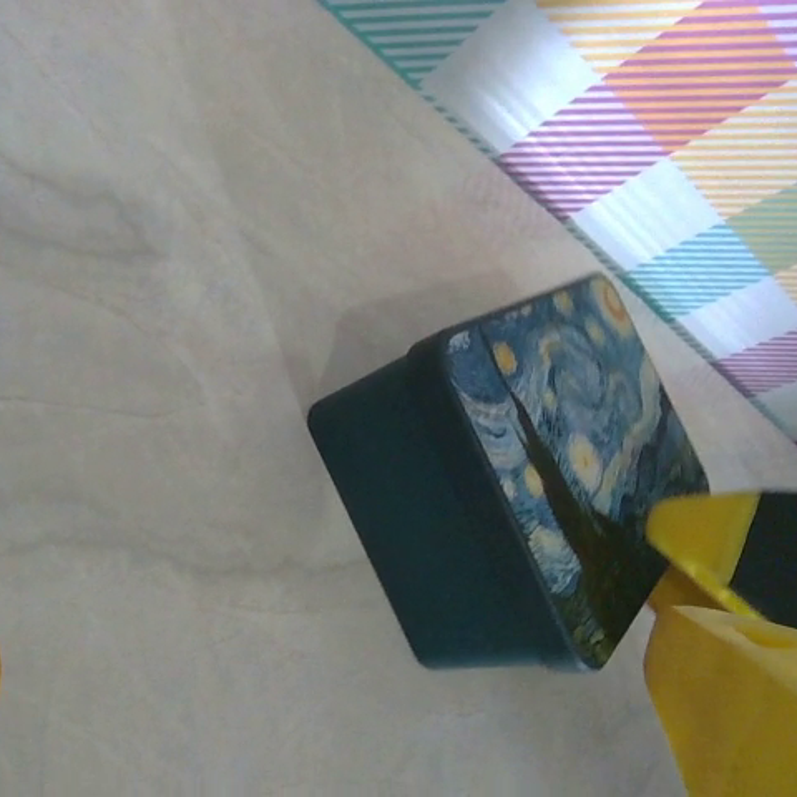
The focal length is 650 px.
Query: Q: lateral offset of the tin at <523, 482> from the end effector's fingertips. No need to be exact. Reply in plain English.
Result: To line the gripper up with the tin at <523, 482>, it needs to move 3 in right.
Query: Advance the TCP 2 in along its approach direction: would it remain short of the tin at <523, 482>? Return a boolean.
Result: true
